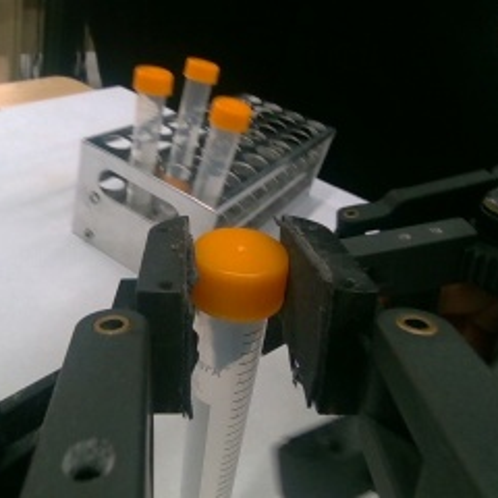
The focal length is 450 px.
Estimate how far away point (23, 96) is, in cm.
55.4
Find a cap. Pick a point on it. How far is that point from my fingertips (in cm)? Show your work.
Where the fingertips would meet: at (228, 256), depth ≈ 11.2 cm
Cap: at (229, 108), depth ≈ 23.4 cm
Forward = object depth - fingertip depth = 23.4 - 11.2 = 12.2 cm
Right of the fingertips ≈ 1.2 cm
Down from the fingertips ≈ -7.5 cm
Straight-line distance = √(forward² + right² + down²) = √(12.2² + 1.2² + (-7.5)²) = 14.4 cm
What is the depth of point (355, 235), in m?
0.16
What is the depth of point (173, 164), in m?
0.29
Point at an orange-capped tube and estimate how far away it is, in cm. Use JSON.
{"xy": [241, 262], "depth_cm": 10.0}
